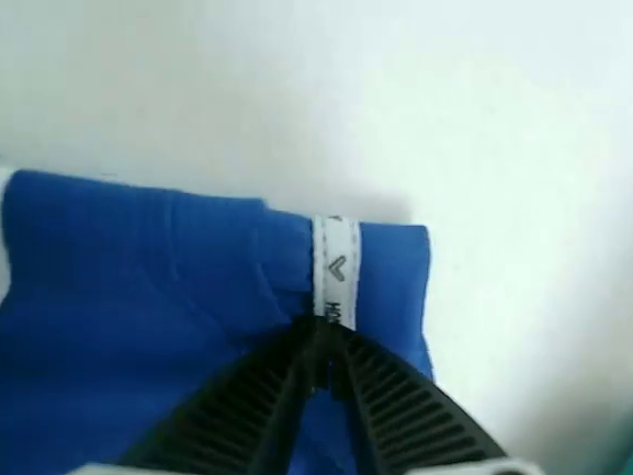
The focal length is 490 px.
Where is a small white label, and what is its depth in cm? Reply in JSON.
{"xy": [336, 233], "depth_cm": 11.4}
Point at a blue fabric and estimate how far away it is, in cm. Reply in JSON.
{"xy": [143, 287], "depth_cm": 11.4}
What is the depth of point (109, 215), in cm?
10.9
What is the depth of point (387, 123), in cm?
11.8
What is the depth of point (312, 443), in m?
0.127
